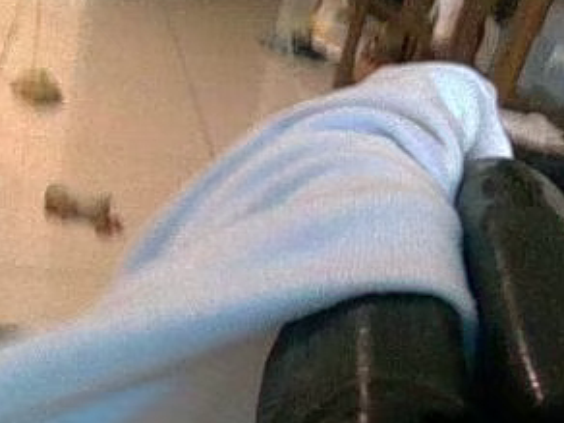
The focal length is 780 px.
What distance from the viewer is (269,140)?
0.11 m

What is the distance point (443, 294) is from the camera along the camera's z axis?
0.06 m

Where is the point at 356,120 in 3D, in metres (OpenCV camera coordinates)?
(0.010, -0.012, 0.107)

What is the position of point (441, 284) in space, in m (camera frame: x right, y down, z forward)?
(0.013, 0.006, 0.065)

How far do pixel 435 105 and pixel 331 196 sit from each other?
3.4 centimetres

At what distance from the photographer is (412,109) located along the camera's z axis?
0.11m

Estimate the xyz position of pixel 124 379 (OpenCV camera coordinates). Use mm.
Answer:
(-16, 17, 79)

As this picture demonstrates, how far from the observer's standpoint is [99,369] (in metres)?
0.08

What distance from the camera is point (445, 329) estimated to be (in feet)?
0.20

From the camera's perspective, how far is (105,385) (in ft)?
0.27

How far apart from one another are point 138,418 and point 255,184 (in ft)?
0.10

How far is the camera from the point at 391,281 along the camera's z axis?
64mm

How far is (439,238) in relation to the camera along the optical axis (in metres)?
0.07

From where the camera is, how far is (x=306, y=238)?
0.240 feet
